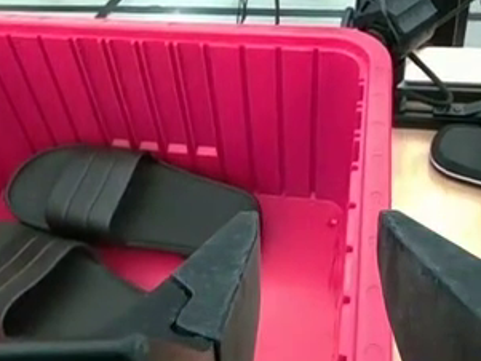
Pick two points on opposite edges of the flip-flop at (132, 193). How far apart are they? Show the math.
True span ≈ 9.1 cm
Opposite edges: (126, 245), (138, 152)
Span in the image = √((138 − 126)² + (245 − 152)²) = 94 px
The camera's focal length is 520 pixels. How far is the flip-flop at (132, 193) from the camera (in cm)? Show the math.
Depth = focal length × true span ÷ span in the image = 520 × 9.1 ÷ 94 = 50.3 cm
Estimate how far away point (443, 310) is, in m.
0.075
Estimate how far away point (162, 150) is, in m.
0.548
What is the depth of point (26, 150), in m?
0.571
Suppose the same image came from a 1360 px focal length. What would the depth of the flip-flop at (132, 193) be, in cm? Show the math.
Depth = focal length × true span ÷ span in the image = 1360 × 9.1 ÷ 94 = 131.7 cm
